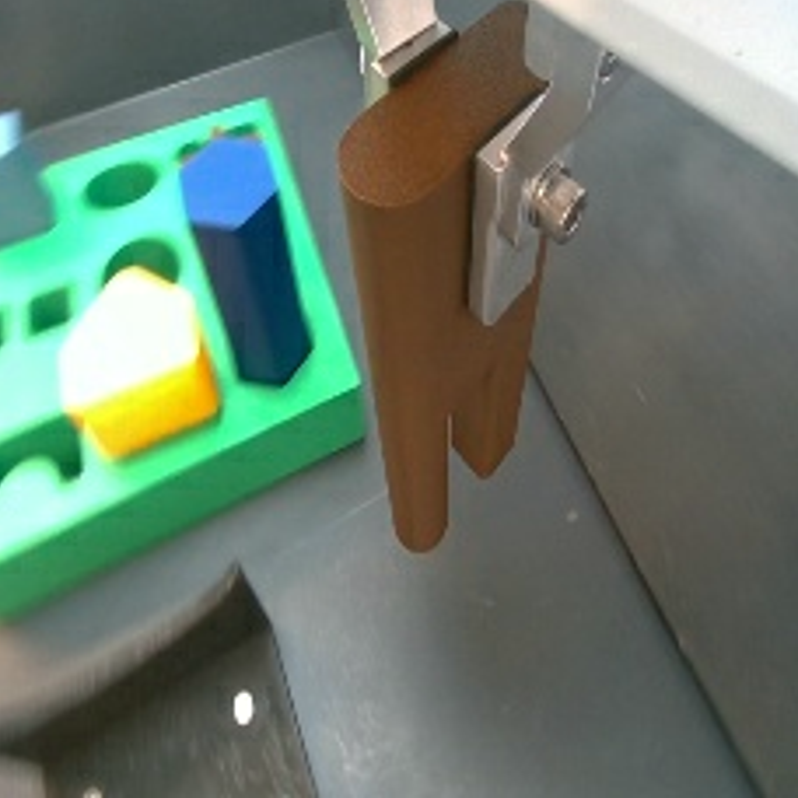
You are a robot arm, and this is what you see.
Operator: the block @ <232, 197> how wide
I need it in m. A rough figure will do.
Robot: 0.04 meters
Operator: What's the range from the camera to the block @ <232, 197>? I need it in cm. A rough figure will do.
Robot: 25 centimeters
